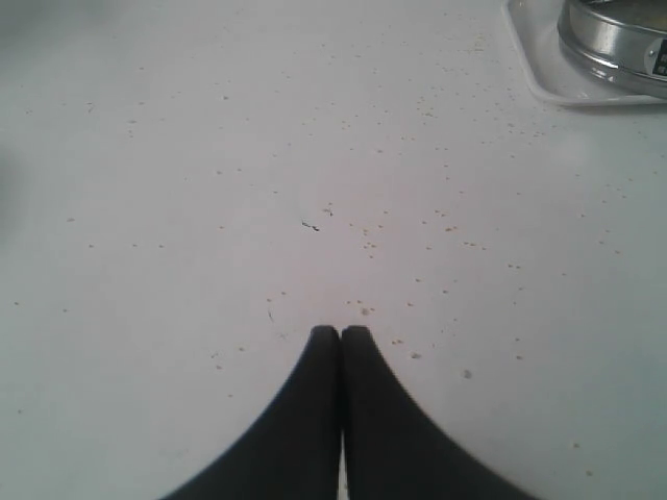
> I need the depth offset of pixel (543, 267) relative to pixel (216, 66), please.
Something like -20.3cm.
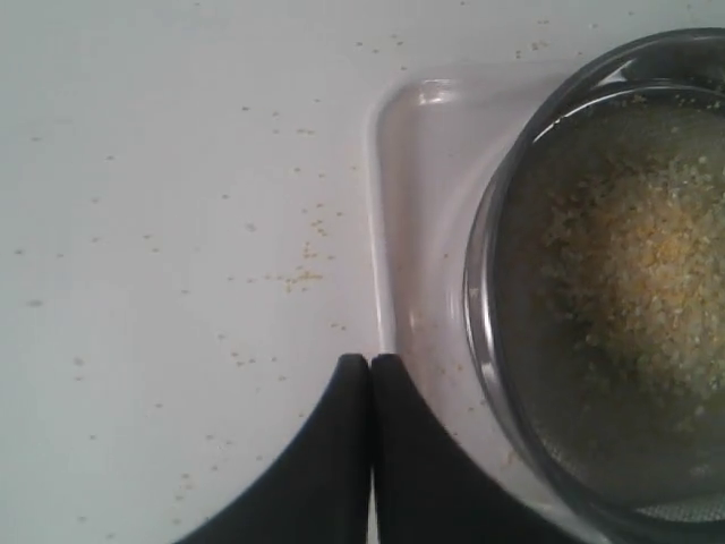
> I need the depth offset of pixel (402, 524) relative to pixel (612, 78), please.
Something like -18.9cm.
